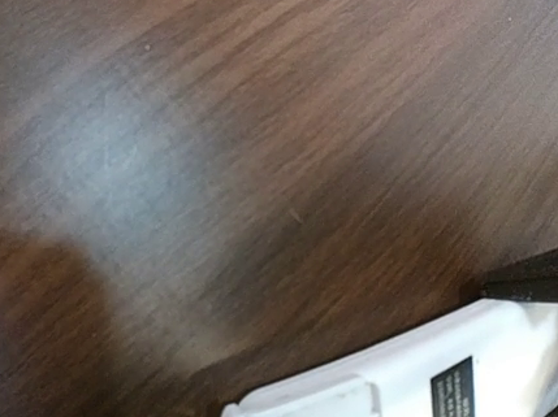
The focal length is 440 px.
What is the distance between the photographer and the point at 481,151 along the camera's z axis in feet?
0.488

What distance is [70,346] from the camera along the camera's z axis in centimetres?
8.4

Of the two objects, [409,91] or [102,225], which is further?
[409,91]

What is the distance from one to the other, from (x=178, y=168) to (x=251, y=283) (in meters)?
0.033

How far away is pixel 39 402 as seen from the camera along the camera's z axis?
0.259 feet

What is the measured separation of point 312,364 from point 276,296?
0.071ft

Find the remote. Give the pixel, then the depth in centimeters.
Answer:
(425, 403), 10.2 centimeters

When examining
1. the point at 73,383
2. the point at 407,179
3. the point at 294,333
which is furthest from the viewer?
the point at 407,179

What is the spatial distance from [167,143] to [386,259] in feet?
0.228

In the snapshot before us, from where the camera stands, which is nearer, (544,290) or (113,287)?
(113,287)

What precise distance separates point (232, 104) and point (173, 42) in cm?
2.1

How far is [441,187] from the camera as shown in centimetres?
13.7

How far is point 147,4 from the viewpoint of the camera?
0.321ft

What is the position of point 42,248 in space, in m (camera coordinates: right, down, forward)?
(-0.050, 0.008, 0.083)

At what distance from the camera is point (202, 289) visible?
9.9 centimetres

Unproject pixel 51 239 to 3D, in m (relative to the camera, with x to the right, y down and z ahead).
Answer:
(-0.048, 0.006, 0.084)

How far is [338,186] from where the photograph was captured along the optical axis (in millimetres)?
118

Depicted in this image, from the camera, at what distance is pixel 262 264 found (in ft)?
0.348
